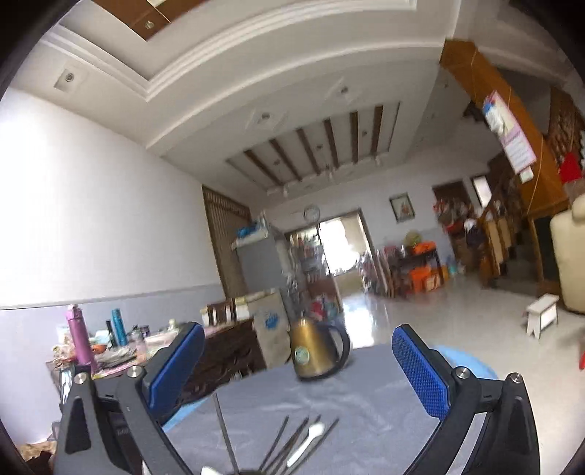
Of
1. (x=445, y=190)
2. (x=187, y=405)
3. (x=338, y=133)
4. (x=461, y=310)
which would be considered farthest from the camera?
(x=445, y=190)

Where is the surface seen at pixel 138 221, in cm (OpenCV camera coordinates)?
(-144.8, -32.7, 167.9)

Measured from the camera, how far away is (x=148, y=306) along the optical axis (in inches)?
61.69

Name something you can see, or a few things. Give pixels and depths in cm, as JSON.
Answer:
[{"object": "chopsticks", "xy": [289, 444], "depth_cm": 34.3}]

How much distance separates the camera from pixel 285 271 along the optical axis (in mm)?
3382

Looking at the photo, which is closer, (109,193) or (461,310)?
(109,193)

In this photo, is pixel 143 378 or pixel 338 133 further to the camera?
pixel 338 133

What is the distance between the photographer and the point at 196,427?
1.427 feet

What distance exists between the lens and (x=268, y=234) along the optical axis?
3.297m

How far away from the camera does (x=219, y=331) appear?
0.928m

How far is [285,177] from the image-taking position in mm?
4029

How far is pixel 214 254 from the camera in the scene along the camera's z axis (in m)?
2.858

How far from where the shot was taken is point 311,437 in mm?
353

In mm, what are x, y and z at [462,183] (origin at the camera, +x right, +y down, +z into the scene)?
(3983, -1761, 4074)

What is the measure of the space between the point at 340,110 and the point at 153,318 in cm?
299.9

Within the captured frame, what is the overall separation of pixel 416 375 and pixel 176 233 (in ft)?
8.301

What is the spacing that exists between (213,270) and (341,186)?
3.426 m

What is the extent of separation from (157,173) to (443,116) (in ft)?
15.351
